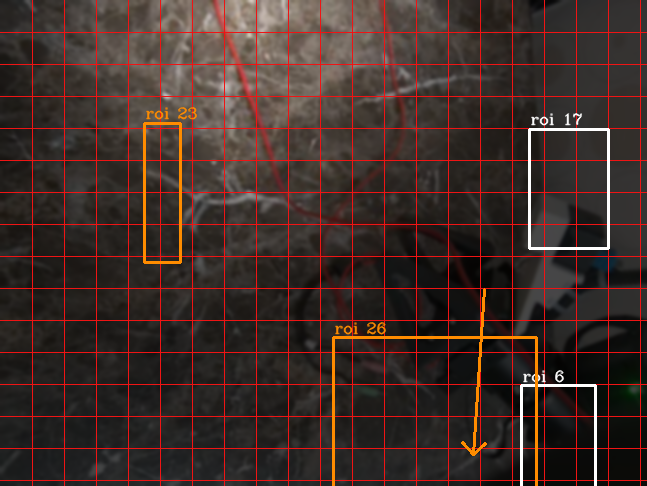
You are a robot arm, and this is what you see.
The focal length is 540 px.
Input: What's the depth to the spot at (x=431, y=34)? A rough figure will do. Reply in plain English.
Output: Measured from the camera, the spot at (x=431, y=34) is 62 cm away.
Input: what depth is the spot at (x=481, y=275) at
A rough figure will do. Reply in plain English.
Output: Looking through the camera, the spot at (x=481, y=275) is about 41 cm away.
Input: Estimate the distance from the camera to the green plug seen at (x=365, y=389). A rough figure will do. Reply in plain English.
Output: Measured from the camera, the green plug seen at (x=365, y=389) is 52 cm away.
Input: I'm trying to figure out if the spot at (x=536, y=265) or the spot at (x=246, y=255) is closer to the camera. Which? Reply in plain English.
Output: Of the spot at (x=246, y=255) and the spot at (x=536, y=265), the one nearer the lens is the spot at (x=536, y=265).
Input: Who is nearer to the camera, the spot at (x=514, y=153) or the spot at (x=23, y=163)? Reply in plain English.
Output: Between the spot at (x=23, y=163) and the spot at (x=514, y=153), the nearer to the camera turns out to be the spot at (x=23, y=163).
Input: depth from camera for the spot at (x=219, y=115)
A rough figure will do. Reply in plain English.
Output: Relative to the camera, the spot at (x=219, y=115) sits at a depth of 46 cm.
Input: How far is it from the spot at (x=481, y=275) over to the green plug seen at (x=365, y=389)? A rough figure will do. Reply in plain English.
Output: The vector from the spot at (x=481, y=275) to the green plug seen at (x=365, y=389) has a length of 18 cm.
